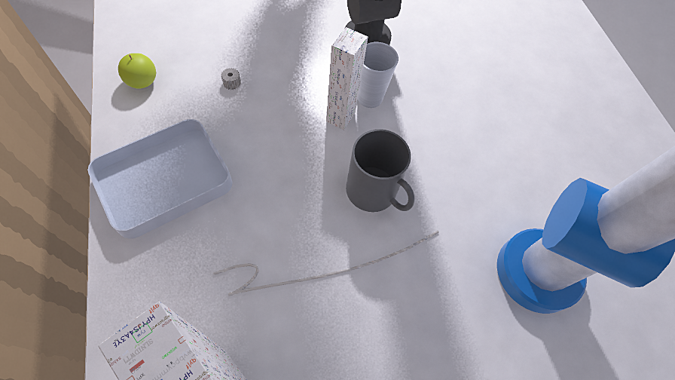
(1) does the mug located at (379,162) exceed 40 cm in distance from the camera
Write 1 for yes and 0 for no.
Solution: 1
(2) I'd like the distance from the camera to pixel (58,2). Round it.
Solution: ~216 cm
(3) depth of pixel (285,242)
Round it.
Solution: ~68 cm
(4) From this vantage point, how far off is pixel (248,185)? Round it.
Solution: ~72 cm
